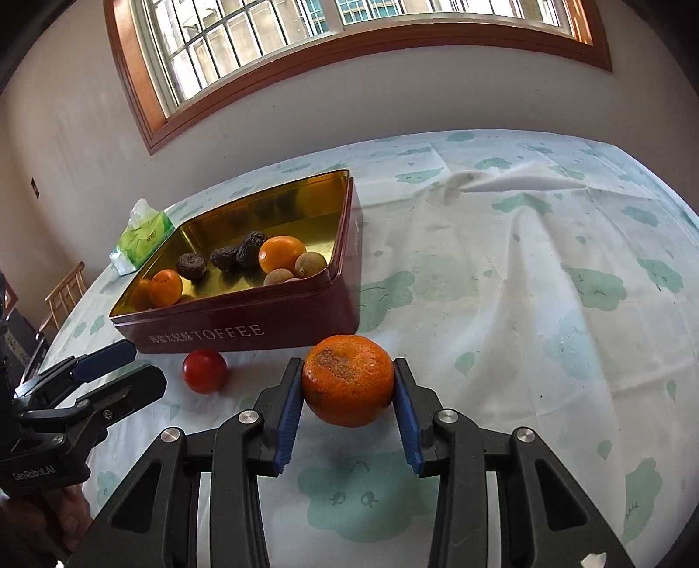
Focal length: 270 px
- How far does the camera sit from point [393, 299]? (Unit: centimetres) Answer in JSON.
- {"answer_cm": 17.4}
- Which one is closer to the lens, point [174, 476] or point [481, 285], in this image? Answer in JSON.
- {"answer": "point [174, 476]"}
- Which of these two is further from the camera: point [466, 237], point [210, 134]? Answer in JSON.
- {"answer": "point [210, 134]"}
- Depth estimate for point [553, 158], please. (Unit: centimetres) Answer in JSON.
- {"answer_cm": 29.0}
- I'd like the distance from the camera to point [307, 478]. (Unit: centimetres) Answer in JSON.
- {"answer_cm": 10.6}
- Can you estimate how far point [174, 476] is from point [307, 478]? (Unit: centimetres) Answer in JSON.
- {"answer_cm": 7.6}
